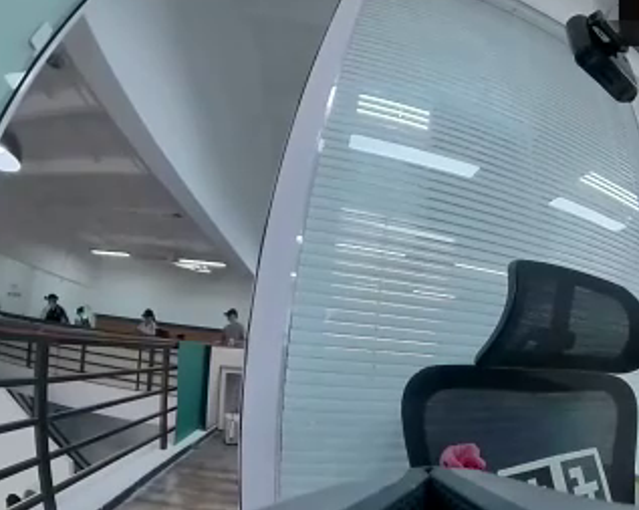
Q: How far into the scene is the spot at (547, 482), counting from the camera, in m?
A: 0.161 meters
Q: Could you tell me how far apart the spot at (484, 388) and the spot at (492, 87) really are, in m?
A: 0.769 meters
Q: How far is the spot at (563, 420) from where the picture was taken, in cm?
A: 37.0 centimeters
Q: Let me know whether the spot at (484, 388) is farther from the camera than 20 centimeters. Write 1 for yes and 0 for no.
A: 1
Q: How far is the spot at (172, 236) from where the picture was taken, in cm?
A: 459.2 centimeters
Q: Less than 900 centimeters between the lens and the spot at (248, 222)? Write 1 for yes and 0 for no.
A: 1
